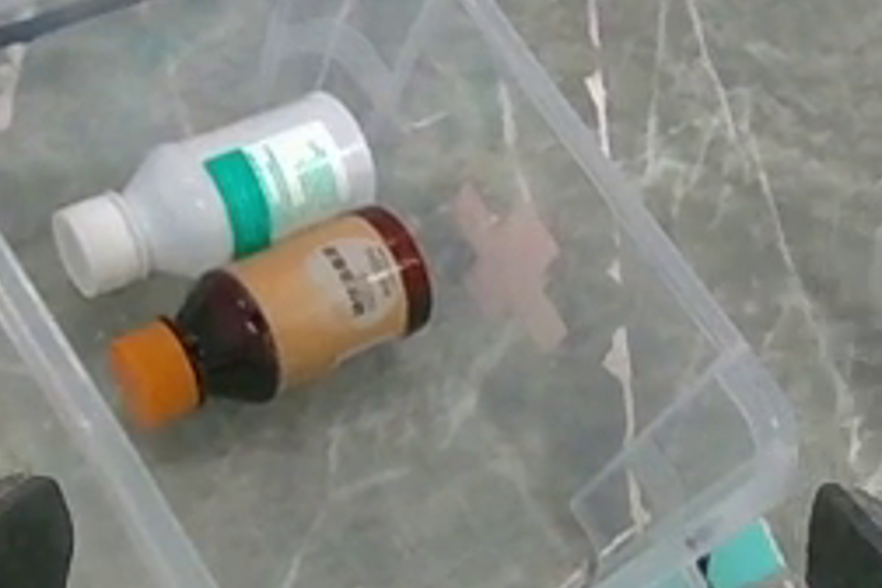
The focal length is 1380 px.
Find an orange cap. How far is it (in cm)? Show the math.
Position in the image: (152, 369)
Edges: (136, 329), (170, 421)
Span in the image = √((170 − 136)² + (421 − 329)²) = 98 px
Actual span ≈ 2.9 cm
Distance = focal length × actual span / span in the image = 1380 × 2.9 / 98 = 40.8 cm
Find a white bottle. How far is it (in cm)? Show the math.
Position in the image: (222, 194)
Edges: (60, 258), (362, 137)
Span in the image = √((362 − 60)² + (258 − 137)²) = 325 px
Actual span ≈ 10.4 cm
Distance = focal length × actual span / span in the image = 1380 × 10.4 / 325 = 44.2 cm
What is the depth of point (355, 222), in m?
0.443
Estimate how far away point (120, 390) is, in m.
0.435
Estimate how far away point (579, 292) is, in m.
0.412
